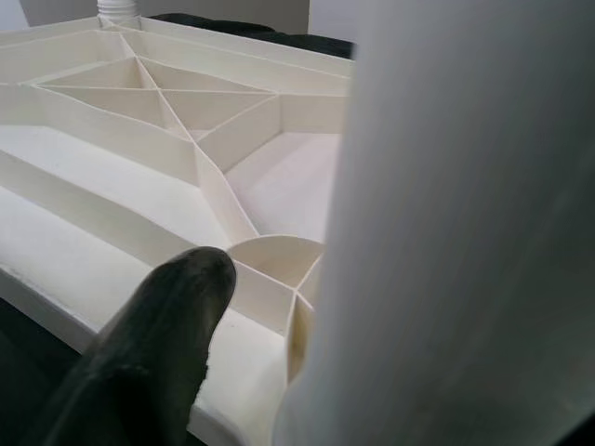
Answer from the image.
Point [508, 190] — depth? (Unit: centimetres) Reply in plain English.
The distance between the lens and point [508, 190] is 7 cm.
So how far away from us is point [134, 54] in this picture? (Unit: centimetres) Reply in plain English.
The distance from the camera to point [134, 54] is 36 cm.
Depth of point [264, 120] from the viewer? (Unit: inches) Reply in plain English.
In camera coordinates, point [264, 120] has a depth of 10 in.
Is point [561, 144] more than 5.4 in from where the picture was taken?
nope
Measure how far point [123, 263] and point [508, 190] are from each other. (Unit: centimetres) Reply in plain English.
In the real scene, point [123, 263] and point [508, 190] are separated by 19 cm, point to point.
